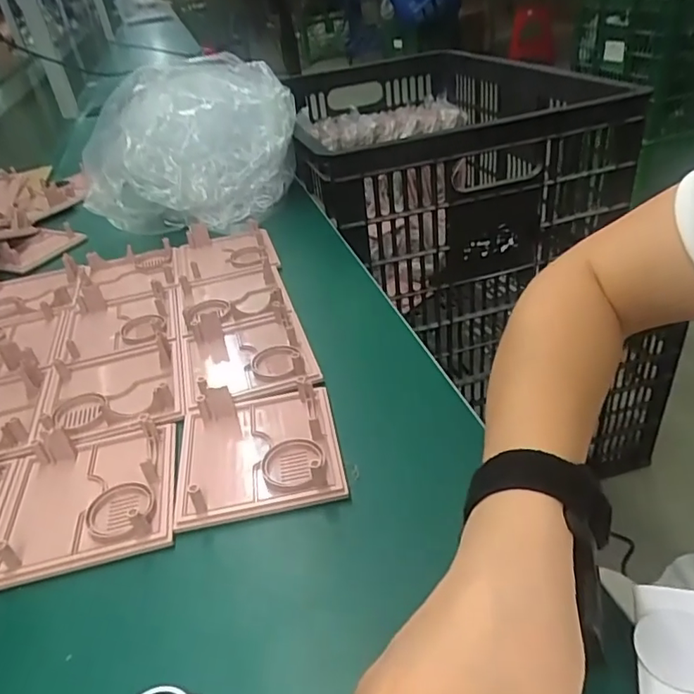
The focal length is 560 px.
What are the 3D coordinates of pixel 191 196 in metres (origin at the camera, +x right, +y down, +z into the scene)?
(-0.189, -0.183, 0.687)

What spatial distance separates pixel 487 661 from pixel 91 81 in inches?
92.99

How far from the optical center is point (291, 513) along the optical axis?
0.346 meters

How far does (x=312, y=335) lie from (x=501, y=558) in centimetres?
49.9

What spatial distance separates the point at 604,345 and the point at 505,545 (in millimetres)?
146

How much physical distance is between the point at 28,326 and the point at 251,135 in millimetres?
367

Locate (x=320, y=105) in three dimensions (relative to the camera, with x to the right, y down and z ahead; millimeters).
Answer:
(-58, -531, 1242)

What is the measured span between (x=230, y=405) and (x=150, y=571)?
13.1 centimetres

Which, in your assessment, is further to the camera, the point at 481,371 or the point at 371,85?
the point at 371,85

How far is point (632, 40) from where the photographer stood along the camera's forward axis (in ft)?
5.781

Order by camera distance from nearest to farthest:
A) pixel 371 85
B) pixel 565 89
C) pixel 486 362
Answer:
1. pixel 486 362
2. pixel 565 89
3. pixel 371 85

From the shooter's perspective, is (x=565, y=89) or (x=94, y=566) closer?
(x=94, y=566)

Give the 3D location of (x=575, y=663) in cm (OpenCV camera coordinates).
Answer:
(7.6, 10.6, 18.9)

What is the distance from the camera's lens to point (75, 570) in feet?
1.076

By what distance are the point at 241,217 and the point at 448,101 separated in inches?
30.59

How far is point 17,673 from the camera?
0.289m

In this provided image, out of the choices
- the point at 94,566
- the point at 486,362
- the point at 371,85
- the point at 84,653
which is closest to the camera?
the point at 84,653

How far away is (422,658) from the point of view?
0.184 m

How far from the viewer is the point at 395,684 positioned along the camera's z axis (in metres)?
0.183

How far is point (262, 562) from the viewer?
1.075 feet

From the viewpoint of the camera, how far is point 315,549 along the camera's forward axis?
1.106 feet

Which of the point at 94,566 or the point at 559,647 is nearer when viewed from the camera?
the point at 559,647

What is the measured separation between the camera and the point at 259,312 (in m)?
0.535
